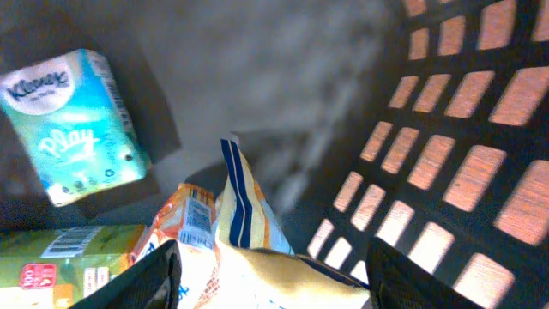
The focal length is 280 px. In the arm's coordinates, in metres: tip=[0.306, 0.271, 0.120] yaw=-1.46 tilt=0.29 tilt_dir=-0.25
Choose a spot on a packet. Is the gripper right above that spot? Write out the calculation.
Packet: at (62, 104)
Spot straight below the gripper: (258, 175)
Error right in the picture ~ -0.108 m
Error up in the picture ~ 0.048 m
Picture right, in the arm's axes = (cos(yaw), sin(yaw)) = (cos(-1.46), sin(-1.46)) = (0.111, -0.994)
Picture up, in the arm's axes = (-sin(yaw), cos(yaw)) = (0.994, 0.111)
Move = error right * picture right + error up * picture up = -0.108 * (0.111, -0.994) + 0.048 * (0.994, 0.111) = (0.036, 0.113) m
New position = tip + move = (0.306, 0.271) + (0.036, 0.113) = (0.342, 0.384) m
Distance to move = sqrt(0.036**2 + 0.113**2) = 0.119 m
Lined up (within 0.02 m)? 0.119 >= 0.02, so no
